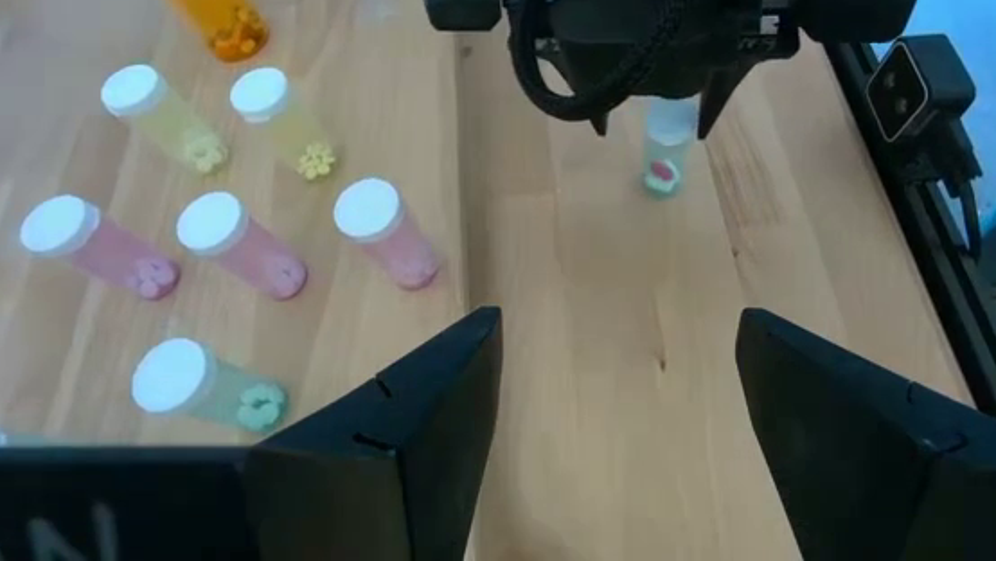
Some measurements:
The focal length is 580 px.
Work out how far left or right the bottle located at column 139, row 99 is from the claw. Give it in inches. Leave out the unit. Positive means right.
-8.3
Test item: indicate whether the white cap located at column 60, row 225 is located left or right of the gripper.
left
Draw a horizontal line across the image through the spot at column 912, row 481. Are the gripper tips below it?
no
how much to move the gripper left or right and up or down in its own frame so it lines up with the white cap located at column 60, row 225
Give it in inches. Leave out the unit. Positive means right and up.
(-8.8, -0.8)
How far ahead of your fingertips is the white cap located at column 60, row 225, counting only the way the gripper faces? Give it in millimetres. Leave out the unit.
132
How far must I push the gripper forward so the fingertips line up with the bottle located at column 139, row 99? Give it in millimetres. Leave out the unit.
180
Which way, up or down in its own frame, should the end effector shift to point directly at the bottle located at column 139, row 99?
up
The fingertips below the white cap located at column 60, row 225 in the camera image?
yes
